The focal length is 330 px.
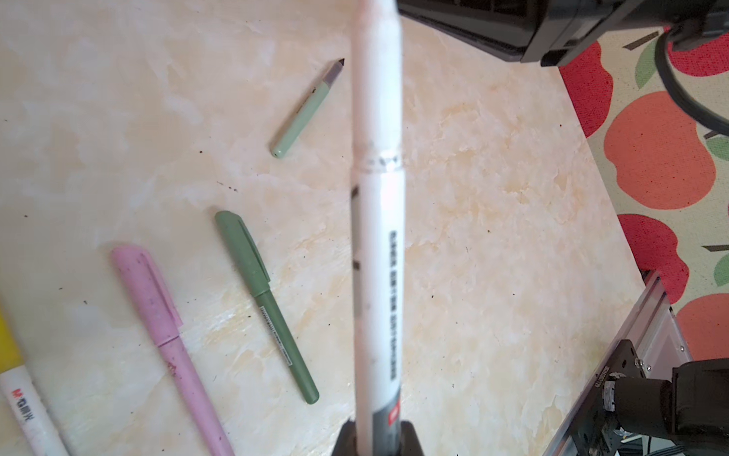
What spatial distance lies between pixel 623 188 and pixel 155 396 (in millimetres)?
747

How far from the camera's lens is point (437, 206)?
0.345 meters

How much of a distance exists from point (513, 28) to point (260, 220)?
191 millimetres

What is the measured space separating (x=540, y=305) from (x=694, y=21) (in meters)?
0.324

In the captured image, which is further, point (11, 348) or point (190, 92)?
point (190, 92)

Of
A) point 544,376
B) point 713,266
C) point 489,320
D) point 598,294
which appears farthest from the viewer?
point 713,266

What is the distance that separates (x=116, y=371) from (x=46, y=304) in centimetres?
4.8

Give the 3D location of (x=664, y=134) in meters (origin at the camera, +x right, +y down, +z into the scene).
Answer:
(0.498, -0.143, 0.541)

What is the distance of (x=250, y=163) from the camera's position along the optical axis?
25.6 centimetres

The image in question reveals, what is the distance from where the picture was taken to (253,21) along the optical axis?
28.7 centimetres

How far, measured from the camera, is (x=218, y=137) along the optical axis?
248 mm

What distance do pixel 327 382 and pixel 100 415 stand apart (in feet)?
0.432

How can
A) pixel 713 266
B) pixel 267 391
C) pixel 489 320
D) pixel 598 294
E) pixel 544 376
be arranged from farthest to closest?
1. pixel 713 266
2. pixel 598 294
3. pixel 544 376
4. pixel 489 320
5. pixel 267 391

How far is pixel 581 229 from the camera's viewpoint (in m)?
0.489

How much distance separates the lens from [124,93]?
22.5cm

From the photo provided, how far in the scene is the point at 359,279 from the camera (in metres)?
0.061

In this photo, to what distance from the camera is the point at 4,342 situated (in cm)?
16.2

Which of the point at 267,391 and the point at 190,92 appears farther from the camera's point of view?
the point at 190,92

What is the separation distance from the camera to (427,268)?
1.044ft

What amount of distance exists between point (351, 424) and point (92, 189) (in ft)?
0.678

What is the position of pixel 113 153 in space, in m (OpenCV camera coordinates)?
(-0.154, -0.042, 0.213)

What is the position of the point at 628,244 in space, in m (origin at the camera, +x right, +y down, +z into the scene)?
(0.461, 0.028, 0.563)

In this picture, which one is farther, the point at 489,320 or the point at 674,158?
the point at 674,158
